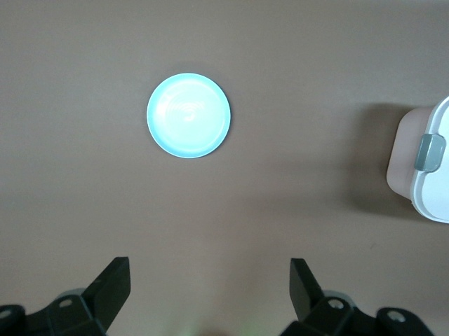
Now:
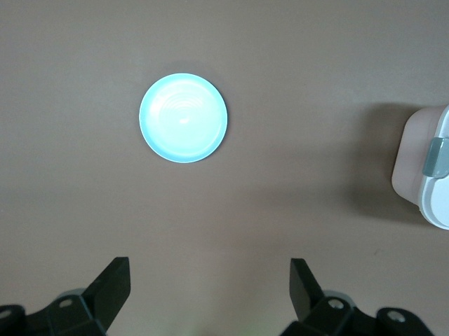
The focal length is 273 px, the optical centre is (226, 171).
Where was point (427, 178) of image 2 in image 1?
[418, 172]
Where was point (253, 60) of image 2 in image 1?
[255, 62]
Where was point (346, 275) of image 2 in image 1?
[343, 268]
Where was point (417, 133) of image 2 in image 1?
[409, 131]
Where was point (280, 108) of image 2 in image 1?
[280, 107]
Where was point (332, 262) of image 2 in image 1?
[330, 255]
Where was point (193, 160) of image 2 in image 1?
[198, 156]
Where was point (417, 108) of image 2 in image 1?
[410, 108]
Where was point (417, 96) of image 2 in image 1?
[410, 97]
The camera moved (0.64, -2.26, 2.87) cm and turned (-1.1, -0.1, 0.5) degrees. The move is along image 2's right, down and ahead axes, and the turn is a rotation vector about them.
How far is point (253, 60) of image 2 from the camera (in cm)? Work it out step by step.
Match in image 1: (255, 62)
Lens distortion: small
Corrected for the turn = (255, 62) rotated by (1.1, 0.1, -0.5) degrees = (255, 56)
Shift in y = 56 - 60 = -4 px, too small to triangulate
Estimated depth ≈ 55.8 cm
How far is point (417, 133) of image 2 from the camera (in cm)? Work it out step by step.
Match in image 1: (409, 131)
Lens distortion: small
Corrected for the turn = (409, 131) rotated by (1.1, 0.1, -0.5) degrees = (410, 124)
Shift in y = 124 - 133 = -9 px, too small to triangulate
Estimated depth ≈ 51.2 cm
